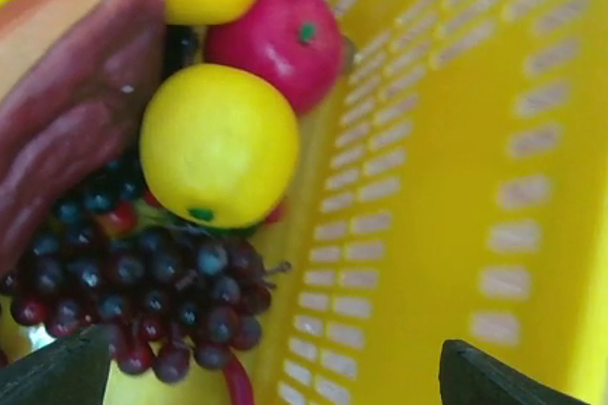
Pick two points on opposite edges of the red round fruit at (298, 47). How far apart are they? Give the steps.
Physical size ≈ 6.0 cm
Edges: (244, 16), (340, 72)
Size in pixels = √((340 - 244)² + (72 - 16)²) = 111 px
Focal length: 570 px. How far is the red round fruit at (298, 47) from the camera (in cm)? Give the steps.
Distance = focal length · physical size / size in pixels = 570 · 6.0 / 111 = 30.8 cm
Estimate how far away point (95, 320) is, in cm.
30.2
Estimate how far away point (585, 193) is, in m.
0.164
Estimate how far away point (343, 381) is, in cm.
27.6
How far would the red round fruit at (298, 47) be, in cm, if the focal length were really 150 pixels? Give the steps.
Distance = focal length · physical size / size in pixels = 150 · 6.0 / 111 = 8.1 cm
